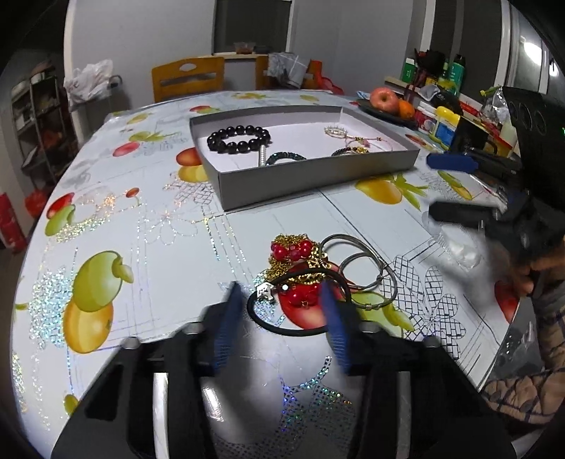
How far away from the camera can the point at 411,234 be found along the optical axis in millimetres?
182

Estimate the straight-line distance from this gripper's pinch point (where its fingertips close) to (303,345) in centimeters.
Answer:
3.6

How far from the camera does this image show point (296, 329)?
0.380ft

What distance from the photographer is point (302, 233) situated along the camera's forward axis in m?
0.170

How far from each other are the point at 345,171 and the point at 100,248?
24.8 centimetres

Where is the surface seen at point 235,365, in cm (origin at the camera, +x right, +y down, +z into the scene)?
(-2.5, 7.0, 9.8)

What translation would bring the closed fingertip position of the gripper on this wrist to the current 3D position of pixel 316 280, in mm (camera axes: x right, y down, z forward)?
(21, -5, 3)

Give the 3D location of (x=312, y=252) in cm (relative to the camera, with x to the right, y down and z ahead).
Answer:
(2.0, 1.3, 14.6)

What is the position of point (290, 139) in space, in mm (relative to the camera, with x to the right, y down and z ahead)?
(11, -138, 298)

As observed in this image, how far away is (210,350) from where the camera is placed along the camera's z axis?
2.65 inches

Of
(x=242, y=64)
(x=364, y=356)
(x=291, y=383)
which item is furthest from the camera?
(x=242, y=64)

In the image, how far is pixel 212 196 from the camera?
0.195m

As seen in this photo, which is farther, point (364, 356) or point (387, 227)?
point (387, 227)

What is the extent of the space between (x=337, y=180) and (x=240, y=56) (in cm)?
131.7

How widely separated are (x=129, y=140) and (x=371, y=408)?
1.479 ft

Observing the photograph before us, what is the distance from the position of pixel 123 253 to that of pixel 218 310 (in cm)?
11.1

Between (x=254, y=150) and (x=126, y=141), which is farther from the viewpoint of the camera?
(x=126, y=141)

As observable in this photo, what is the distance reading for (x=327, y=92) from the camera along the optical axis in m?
0.674

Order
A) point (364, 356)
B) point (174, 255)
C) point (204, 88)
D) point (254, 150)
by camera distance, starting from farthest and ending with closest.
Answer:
point (204, 88)
point (254, 150)
point (174, 255)
point (364, 356)

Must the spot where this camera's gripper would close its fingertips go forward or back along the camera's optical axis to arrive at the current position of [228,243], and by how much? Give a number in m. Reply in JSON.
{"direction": "forward", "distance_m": 0.026}

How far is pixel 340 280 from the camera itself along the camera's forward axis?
0.134 m

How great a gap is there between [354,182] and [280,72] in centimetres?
115.5

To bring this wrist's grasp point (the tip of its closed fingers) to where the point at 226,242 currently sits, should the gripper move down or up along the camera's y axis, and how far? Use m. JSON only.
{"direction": "up", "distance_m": 0.028}

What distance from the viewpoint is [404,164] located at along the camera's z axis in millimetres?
263

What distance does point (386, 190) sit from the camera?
0.231 m

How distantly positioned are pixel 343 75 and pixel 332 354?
1665 millimetres

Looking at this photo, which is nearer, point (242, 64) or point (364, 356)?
point (364, 356)
